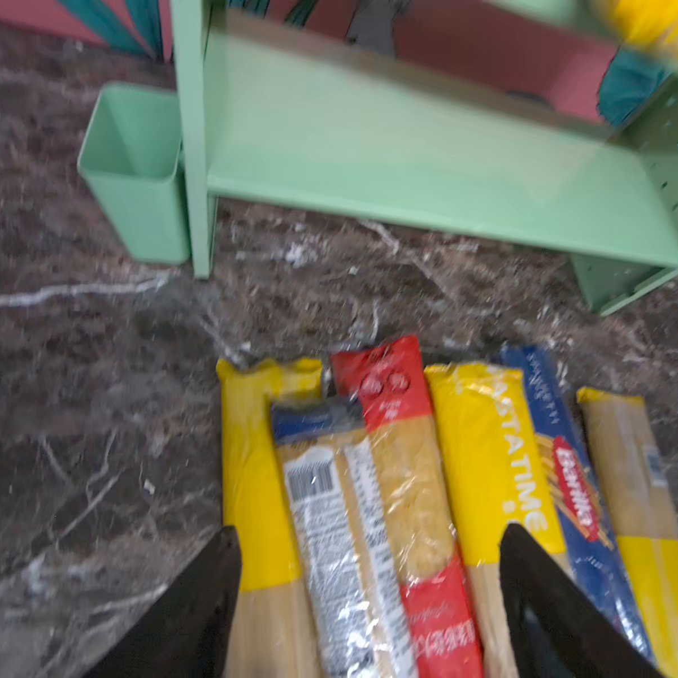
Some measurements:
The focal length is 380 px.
If the blue-ended pack at (602, 580) were nudged slightly to the right in the image, would the gap between it and the yellow pack at (256, 502) in the photo shrink?
no
If the gripper must move toward the yellow pack at (256, 502), should it shift left or right in this view?
left
Hit the blue-ended pack at (602, 580) from its right side, as seen in the image: would it move toward the picture's middle?
yes
